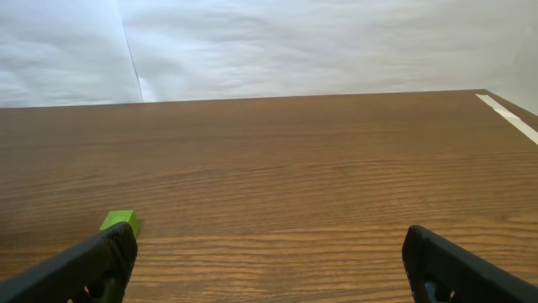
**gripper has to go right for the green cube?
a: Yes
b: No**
b

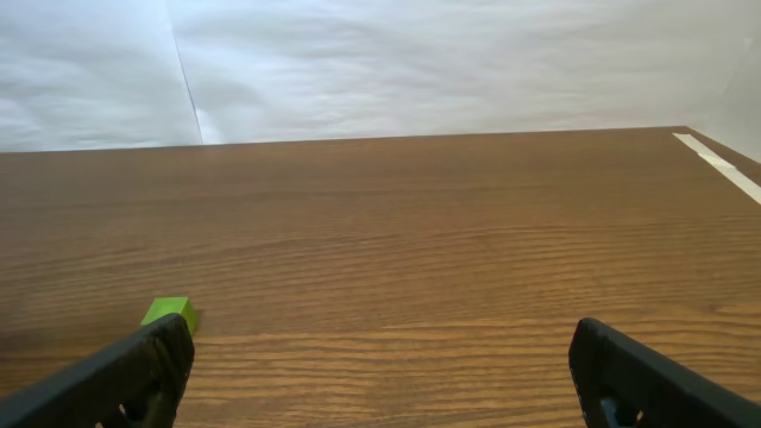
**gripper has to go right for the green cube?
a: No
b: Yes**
a

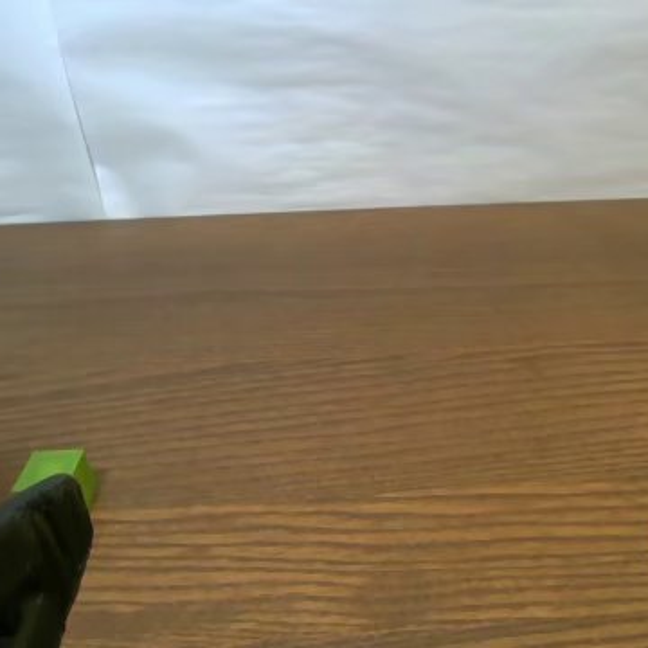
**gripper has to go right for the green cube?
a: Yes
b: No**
b

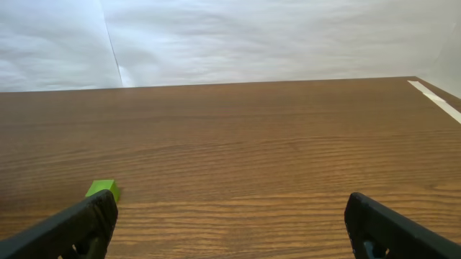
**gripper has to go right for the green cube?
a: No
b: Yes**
a

